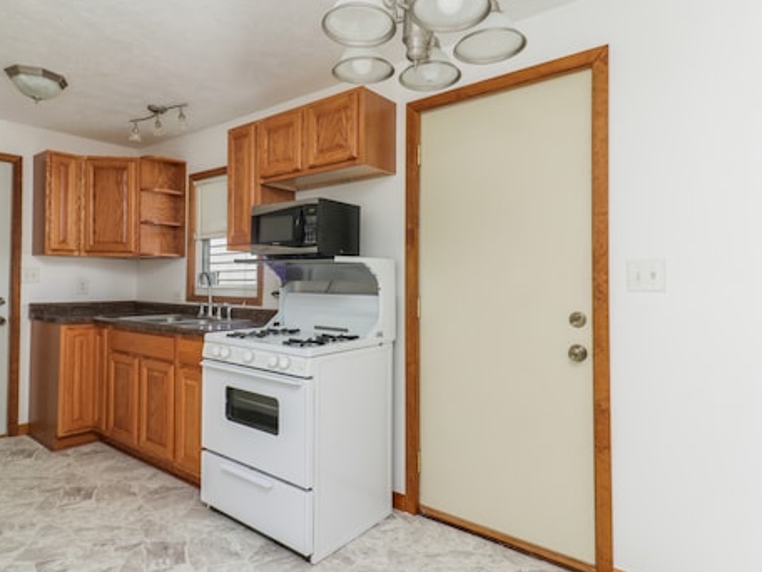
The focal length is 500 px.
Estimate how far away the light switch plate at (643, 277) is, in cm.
193.8
